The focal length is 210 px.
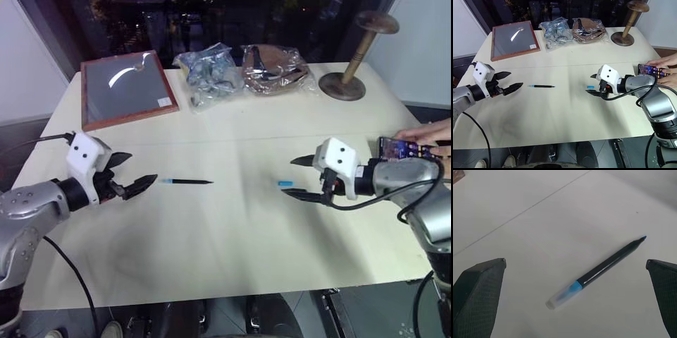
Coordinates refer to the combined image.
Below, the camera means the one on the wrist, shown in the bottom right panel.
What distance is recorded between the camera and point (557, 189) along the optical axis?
30.6 centimetres

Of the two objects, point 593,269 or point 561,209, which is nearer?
point 593,269

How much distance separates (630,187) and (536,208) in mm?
140

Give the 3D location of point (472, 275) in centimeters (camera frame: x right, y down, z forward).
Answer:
(-3.3, 0.8, 7.2)

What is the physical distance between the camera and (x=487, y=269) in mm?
78

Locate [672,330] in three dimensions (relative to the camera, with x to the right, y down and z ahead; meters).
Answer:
(0.042, 0.030, 0.084)

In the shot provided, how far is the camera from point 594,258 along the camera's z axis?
232mm

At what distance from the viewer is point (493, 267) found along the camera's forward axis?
0.084 metres

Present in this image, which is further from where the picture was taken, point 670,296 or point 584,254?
point 584,254

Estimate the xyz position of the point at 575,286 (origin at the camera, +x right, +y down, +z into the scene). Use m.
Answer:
(0.010, 0.033, 0.211)

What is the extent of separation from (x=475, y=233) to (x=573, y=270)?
136mm

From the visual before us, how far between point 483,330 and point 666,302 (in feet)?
0.240

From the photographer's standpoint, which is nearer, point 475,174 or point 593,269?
point 593,269

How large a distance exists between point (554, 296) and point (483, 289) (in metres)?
0.138

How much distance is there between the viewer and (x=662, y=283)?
0.092 m

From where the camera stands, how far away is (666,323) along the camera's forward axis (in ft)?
0.290

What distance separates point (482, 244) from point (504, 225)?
0.038 m

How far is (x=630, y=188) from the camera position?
300mm

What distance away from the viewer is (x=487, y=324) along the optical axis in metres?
0.078

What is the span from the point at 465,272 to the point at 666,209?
10.55 inches

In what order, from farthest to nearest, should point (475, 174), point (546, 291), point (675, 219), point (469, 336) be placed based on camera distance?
point (475, 174) > point (675, 219) > point (546, 291) > point (469, 336)

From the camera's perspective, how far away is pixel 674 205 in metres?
0.275

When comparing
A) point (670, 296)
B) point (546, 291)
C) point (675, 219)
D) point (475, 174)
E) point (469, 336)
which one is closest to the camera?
point (469, 336)
